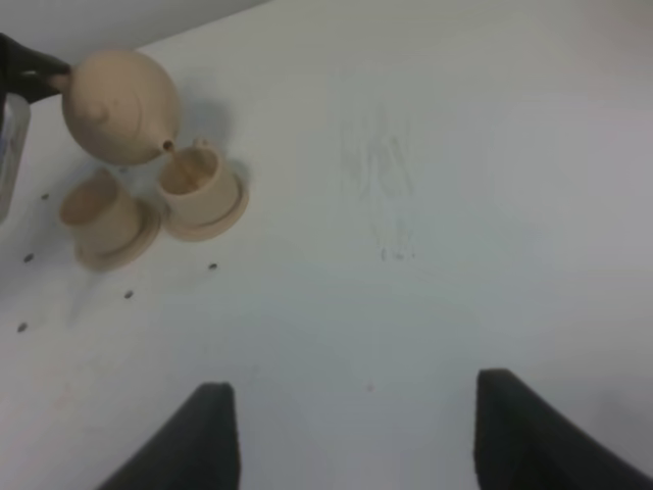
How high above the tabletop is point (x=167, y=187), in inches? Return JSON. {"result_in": 2.0}
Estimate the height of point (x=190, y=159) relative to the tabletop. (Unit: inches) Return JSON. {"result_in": 2.1}
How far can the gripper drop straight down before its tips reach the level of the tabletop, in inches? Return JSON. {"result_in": 11.0}
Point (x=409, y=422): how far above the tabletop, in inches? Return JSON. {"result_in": 0.0}
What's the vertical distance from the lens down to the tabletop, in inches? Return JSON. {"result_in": 15.4}
